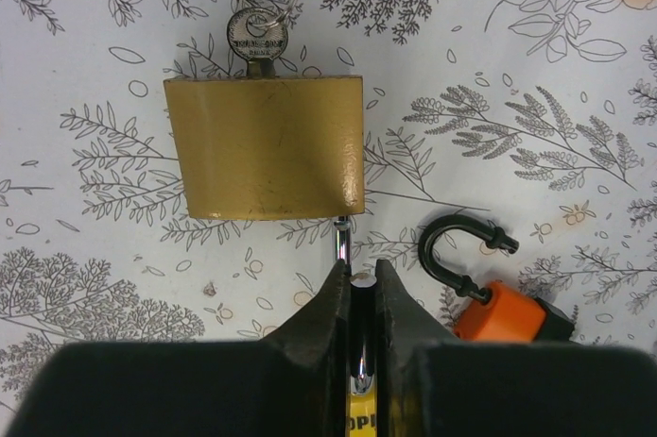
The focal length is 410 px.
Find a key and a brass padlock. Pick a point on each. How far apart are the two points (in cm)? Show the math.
Key: at (257, 44), depth ≈ 13.8 cm
Brass padlock: at (266, 129), depth ≈ 13.6 cm
Gap across the image ≈ 3.0 cm
Depth gap = 13.8 - 13.6 = 0.2 cm
Distance = √(gap across the image² + depth gap²) = √(3.0² + 0.2²) = 3.0 cm
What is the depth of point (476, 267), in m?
0.192
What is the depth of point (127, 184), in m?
0.158
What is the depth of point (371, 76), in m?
0.154
